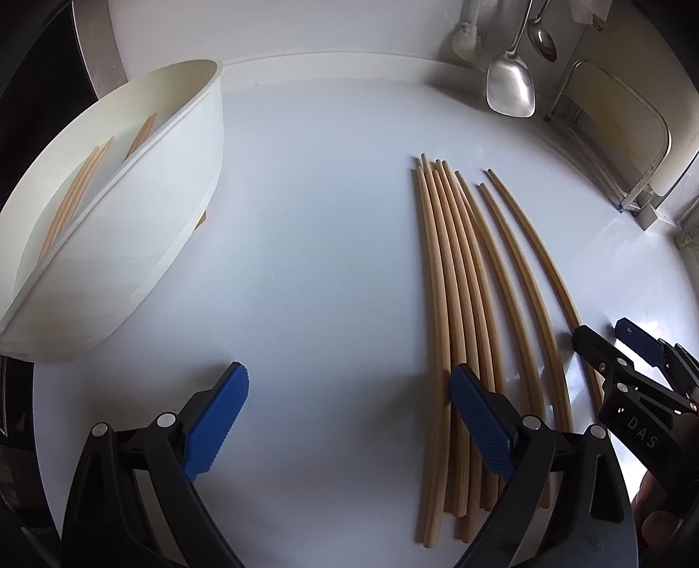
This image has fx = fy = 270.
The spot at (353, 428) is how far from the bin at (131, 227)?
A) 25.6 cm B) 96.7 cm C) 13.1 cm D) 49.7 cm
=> C
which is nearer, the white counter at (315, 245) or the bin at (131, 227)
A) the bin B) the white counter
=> A
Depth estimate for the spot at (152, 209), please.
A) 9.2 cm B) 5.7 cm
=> A
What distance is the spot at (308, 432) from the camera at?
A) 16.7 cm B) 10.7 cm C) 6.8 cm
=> B
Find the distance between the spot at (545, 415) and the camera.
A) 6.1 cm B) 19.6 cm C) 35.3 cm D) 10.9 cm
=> D
